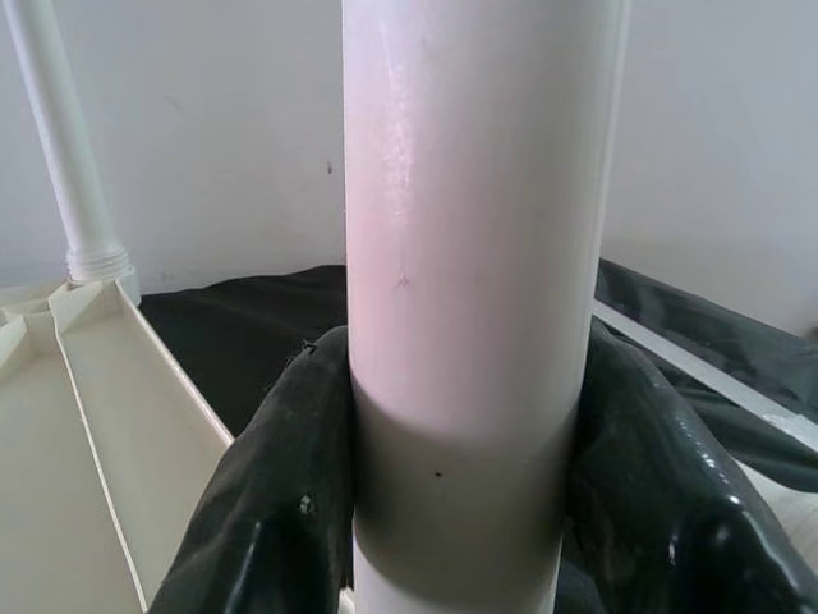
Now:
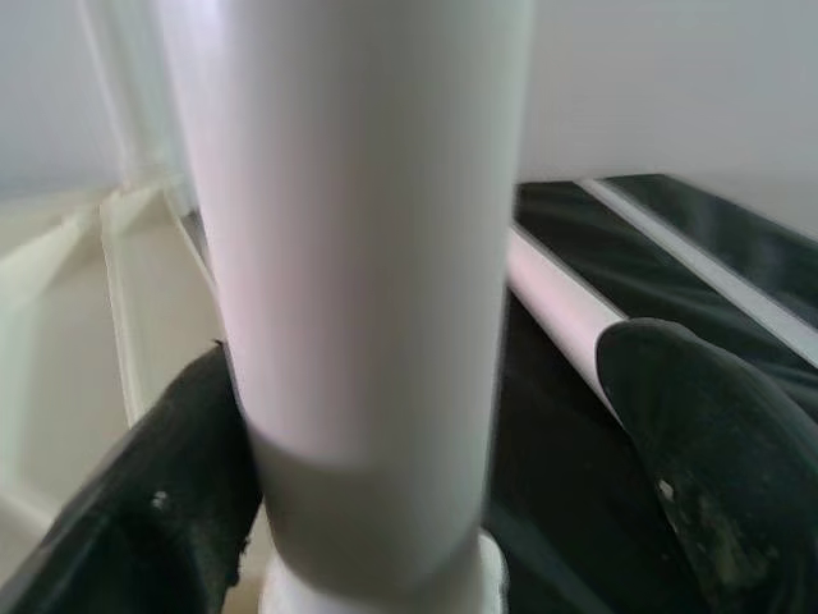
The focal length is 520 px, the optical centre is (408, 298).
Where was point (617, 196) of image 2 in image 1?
hidden
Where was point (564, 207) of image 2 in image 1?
hidden
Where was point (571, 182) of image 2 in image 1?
hidden
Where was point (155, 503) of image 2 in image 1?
on the gripper
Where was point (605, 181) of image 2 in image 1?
hidden
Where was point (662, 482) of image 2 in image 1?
on the gripper
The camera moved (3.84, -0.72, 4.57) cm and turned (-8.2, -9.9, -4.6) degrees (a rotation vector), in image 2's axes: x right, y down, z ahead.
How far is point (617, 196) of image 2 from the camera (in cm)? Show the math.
Match in image 1: hidden, so can't triangulate
Depth ≈ 53.5 cm
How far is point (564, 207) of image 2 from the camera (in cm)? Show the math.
Match in image 1: hidden, so can't triangulate
Depth ≈ 52.6 cm
